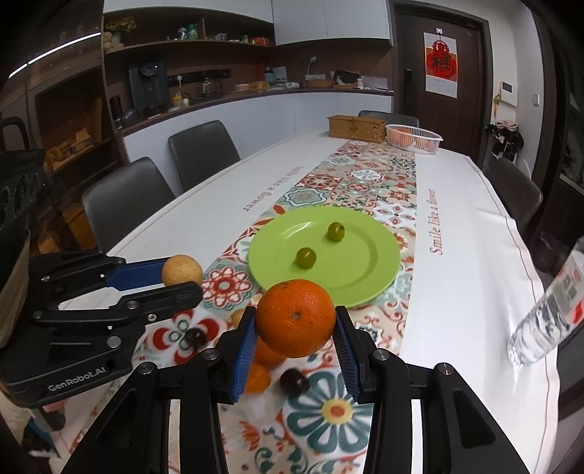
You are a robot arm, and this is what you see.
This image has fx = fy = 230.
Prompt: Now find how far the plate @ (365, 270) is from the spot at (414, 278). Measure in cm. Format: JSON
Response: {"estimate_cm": 7.4}

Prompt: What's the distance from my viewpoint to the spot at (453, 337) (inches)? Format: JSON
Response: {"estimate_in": 8.1}

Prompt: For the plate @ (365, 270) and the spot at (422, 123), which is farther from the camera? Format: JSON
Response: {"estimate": "spot at (422, 123)"}

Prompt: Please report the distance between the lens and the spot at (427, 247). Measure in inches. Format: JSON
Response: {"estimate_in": 13.0}

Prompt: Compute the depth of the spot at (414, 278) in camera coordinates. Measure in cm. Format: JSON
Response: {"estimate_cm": 28.4}

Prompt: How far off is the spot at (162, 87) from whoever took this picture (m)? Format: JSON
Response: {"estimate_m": 0.959}

